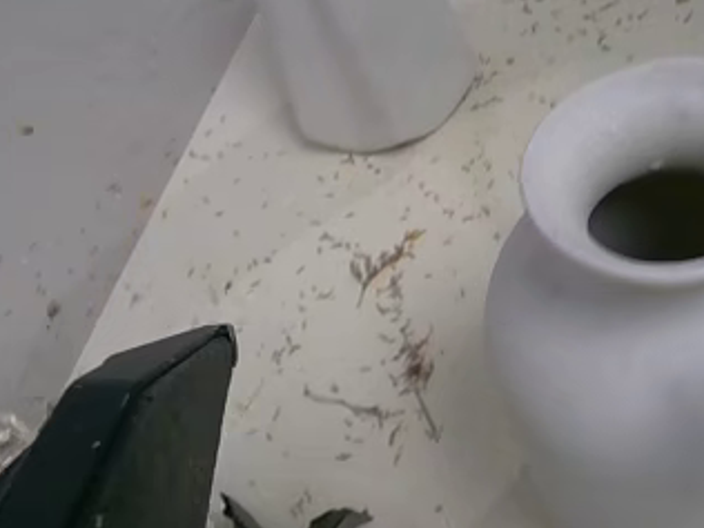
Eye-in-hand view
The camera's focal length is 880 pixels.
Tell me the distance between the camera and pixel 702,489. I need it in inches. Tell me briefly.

5.9 inches or so.

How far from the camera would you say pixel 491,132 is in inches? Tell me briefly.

Looks like 13.3 inches.

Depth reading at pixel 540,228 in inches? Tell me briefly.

5.2 inches.

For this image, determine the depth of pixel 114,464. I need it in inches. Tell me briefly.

Maybe 2.8 inches.

